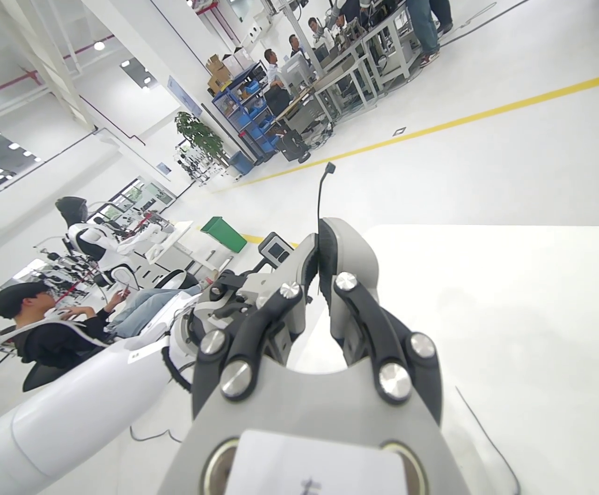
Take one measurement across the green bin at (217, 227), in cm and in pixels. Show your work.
True span: about 48.4 cm
Edge pixels: (208, 222), (244, 245)
Span in the image = sqrt((244 - 208)^2 + (245 - 222)^2) = 43 px
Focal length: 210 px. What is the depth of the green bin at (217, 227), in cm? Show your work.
Distance = focal length * true span / span in the image = 210 * 48.4 / 43 = 236.4 cm
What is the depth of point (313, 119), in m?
3.874
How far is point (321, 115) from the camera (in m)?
3.980
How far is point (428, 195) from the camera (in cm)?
150.3
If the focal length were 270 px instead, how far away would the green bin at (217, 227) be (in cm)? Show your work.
Distance = focal length * true span / span in the image = 270 * 48.4 / 43 = 303.9 cm
